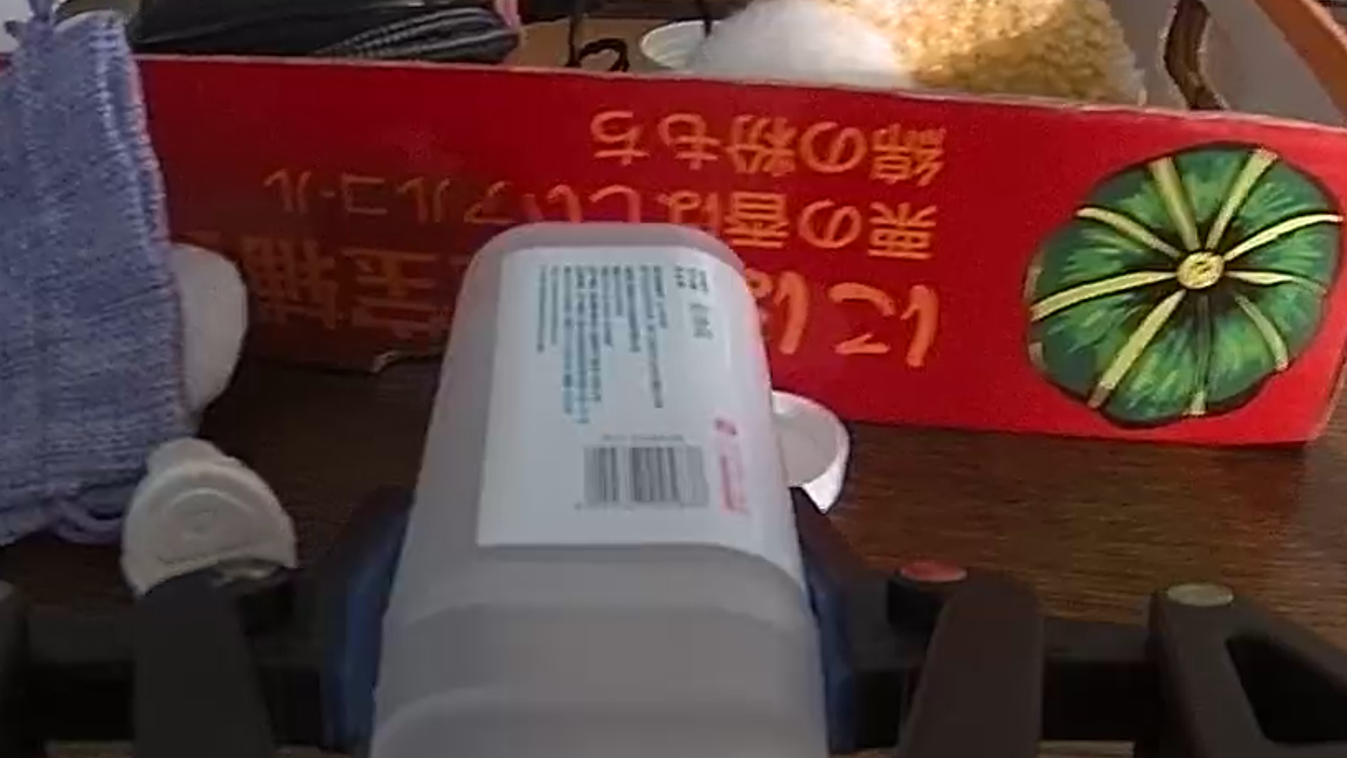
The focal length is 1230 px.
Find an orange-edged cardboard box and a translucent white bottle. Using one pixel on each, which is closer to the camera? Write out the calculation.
Orange-edged cardboard box: pixel (1169, 268), depth ≈ 19.8 cm
Translucent white bottle: pixel (601, 633), depth ≈ 9.0 cm
Comparison: 9.0 < 19.8
Answer: translucent white bottle
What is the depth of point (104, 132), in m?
0.21
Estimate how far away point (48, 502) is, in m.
0.20
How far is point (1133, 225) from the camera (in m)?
0.20
